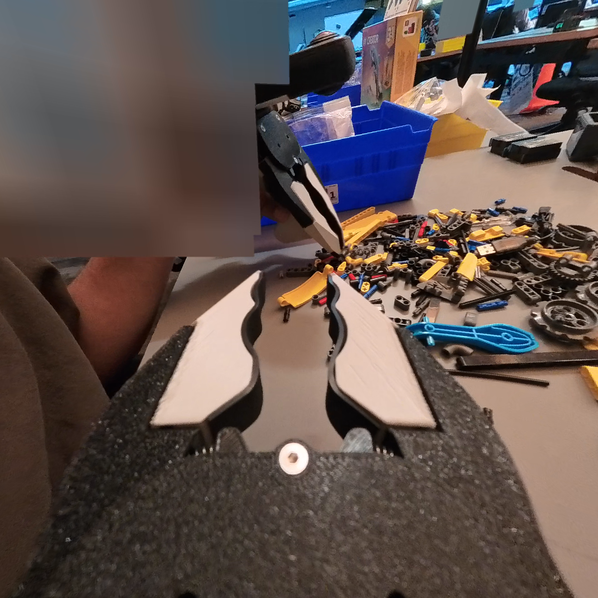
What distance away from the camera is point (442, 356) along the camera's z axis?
0.196 m

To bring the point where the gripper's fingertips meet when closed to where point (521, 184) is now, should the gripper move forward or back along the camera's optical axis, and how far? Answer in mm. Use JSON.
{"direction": "forward", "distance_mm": 216}

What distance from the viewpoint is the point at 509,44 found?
68.15 inches

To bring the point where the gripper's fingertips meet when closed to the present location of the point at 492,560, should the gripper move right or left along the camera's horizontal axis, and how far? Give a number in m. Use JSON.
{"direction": "right", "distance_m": 0.030}

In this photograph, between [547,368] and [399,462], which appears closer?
[399,462]

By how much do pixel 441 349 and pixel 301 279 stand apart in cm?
15.8

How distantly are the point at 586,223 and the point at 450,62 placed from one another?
12.591 feet

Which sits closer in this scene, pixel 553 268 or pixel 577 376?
pixel 577 376

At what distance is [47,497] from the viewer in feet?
0.505

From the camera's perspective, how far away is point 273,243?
36.3 cm

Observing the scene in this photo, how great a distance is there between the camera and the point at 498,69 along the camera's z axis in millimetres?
2188

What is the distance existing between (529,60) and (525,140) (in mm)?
2225

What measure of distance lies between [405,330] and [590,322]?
196 millimetres

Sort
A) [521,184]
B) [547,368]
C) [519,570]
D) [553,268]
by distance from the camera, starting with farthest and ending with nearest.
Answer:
[521,184] → [553,268] → [547,368] → [519,570]

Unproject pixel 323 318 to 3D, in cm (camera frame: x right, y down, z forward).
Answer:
(2.4, 1.9, 24.4)

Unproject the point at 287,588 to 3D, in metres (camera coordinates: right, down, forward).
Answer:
(-0.002, 0.043, 0.037)

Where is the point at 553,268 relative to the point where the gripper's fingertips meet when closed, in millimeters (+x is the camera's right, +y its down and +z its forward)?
(229, -13, 73)

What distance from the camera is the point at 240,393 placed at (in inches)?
2.72

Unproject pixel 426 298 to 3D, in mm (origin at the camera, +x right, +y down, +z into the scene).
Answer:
(121, 0, 238)

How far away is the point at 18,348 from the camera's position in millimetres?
183

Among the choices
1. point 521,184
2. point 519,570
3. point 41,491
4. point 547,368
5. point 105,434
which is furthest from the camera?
point 521,184

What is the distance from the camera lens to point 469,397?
0.227 ft

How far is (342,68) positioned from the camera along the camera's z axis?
0.585 ft

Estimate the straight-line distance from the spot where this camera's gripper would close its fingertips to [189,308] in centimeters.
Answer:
19.0

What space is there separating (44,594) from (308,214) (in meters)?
0.246

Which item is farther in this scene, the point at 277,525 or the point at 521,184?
the point at 521,184

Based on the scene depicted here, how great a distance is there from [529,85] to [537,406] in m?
3.506
